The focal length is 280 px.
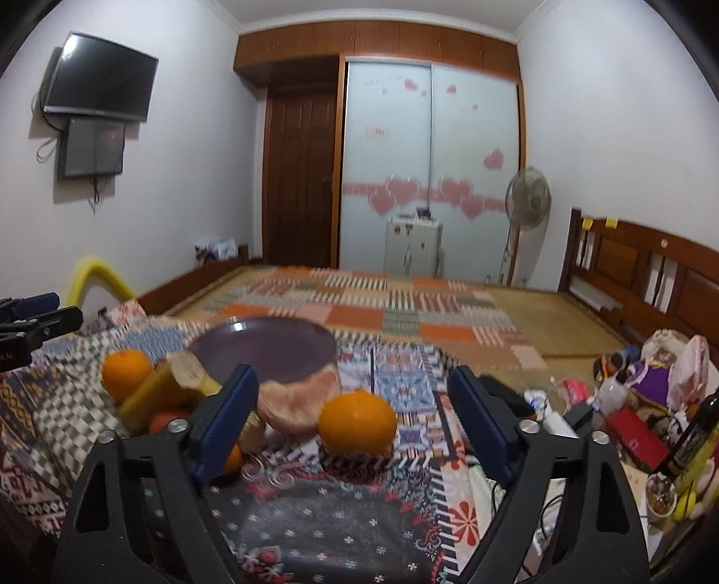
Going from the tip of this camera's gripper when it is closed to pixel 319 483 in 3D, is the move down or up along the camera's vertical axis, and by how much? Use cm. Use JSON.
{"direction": "down", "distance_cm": 10.5}

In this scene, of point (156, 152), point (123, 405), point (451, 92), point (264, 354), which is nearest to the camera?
point (123, 405)

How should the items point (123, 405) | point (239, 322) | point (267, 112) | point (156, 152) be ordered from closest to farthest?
point (123, 405) → point (239, 322) → point (156, 152) → point (267, 112)

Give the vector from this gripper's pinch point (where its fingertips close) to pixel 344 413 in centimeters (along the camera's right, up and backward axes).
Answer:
(-0.6, -5.0, -6.9)

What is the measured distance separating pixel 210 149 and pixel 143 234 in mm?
991

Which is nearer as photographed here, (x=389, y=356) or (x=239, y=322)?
(x=389, y=356)

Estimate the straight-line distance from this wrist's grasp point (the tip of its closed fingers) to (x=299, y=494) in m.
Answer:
0.120

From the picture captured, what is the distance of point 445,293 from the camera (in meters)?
1.210

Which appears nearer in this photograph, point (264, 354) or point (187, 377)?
point (187, 377)

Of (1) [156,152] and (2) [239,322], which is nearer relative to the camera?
(2) [239,322]

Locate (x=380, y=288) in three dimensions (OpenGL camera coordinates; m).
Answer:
(0.130, 0.043, -1.231)

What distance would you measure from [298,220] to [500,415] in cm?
290.4

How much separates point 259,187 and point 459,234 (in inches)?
82.15

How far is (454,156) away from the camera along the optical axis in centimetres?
187.6

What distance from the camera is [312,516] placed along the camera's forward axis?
0.484ft

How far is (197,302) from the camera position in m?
0.983

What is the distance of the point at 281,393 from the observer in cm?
22.1

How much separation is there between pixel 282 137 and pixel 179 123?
1338 mm

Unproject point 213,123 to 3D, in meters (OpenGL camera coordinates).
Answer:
(-1.135, 1.441, -1.748)

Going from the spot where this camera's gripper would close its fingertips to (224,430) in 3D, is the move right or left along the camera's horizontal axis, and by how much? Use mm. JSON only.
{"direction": "left", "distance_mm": 40}

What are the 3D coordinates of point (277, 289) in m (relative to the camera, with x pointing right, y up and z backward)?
(-0.313, 0.040, -1.163)

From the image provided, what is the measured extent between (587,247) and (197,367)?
5.632 feet

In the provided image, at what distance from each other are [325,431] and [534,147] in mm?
2397

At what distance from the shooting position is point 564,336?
0.822m

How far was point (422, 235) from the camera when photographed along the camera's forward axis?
175.6 cm

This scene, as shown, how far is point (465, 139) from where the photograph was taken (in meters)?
1.814

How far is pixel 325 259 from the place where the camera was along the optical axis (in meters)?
2.871
